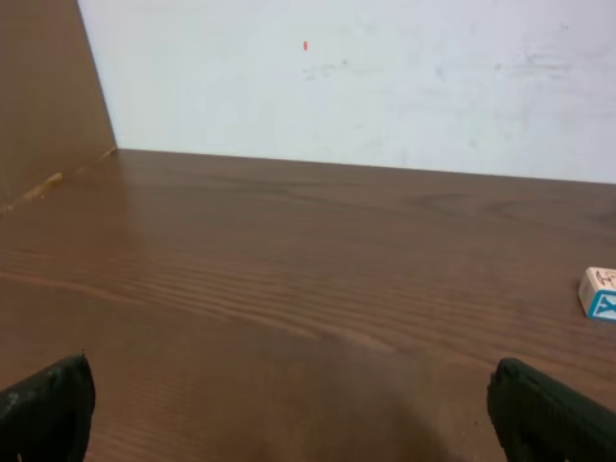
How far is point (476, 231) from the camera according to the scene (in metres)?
0.461

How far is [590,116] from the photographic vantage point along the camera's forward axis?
20.25 inches

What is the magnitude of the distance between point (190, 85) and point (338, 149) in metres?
0.249

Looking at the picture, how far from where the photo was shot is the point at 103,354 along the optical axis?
32.3cm

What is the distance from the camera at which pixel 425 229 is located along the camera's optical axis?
0.467 meters

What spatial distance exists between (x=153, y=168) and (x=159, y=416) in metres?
0.461

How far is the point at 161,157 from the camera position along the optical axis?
69.4 centimetres

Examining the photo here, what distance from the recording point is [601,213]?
48.3cm

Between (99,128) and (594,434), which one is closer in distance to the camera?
(594,434)

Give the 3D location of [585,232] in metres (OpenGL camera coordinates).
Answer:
(0.294, -0.002, -0.451)

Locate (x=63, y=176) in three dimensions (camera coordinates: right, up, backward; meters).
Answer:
(-0.378, 0.084, -0.626)

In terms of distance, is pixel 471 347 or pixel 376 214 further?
pixel 376 214

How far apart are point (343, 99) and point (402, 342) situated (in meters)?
0.376

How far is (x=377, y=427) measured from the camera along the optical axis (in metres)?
0.266

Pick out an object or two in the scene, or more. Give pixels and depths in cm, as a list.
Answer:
- blue-and-white cube (614, 298): 32.7 cm

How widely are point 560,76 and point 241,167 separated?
1.422 feet

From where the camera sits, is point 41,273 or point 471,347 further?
point 41,273

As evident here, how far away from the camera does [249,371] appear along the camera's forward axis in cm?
30.7
